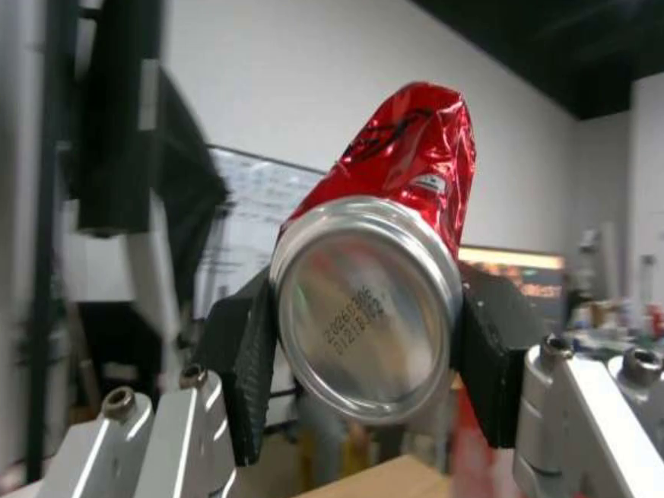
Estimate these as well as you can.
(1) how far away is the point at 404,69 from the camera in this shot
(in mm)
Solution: approximately 3792 millimetres
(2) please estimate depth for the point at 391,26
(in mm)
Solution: approximately 3690 millimetres
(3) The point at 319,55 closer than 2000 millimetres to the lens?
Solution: no
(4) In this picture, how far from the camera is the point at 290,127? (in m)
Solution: approximately 2.982 metres
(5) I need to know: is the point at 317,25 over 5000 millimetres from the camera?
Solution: no
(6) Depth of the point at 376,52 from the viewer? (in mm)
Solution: approximately 3558 millimetres
